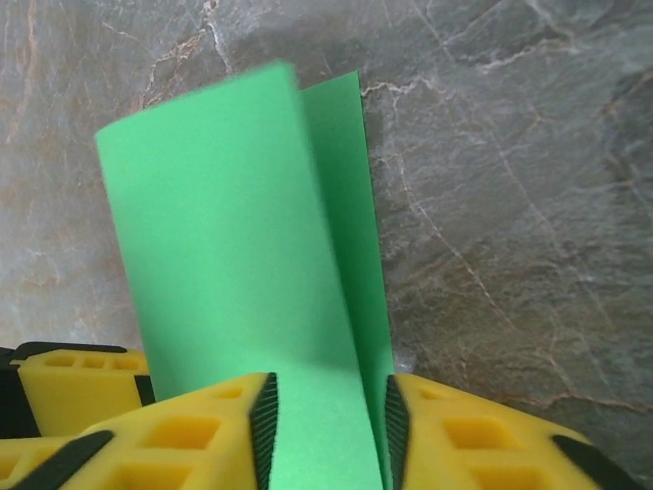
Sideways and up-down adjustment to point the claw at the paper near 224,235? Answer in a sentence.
Aiming the tool tip at the paper near 224,235 without moving forward requires 1.1 inches left and 1.1 inches up.
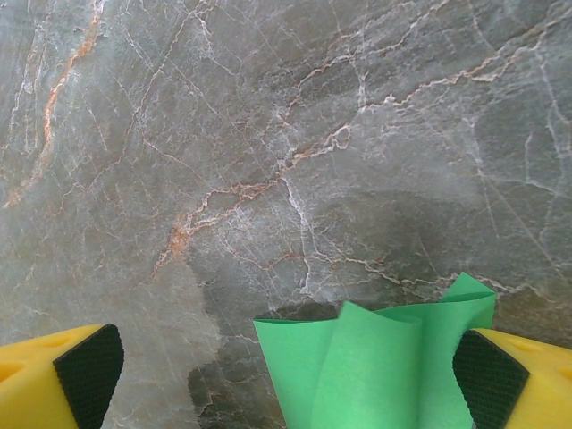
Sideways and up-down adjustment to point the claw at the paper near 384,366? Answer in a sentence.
Aiming the tool tip at the paper near 384,366 without moving forward requires 1.0 inches right and 0.4 inches down.
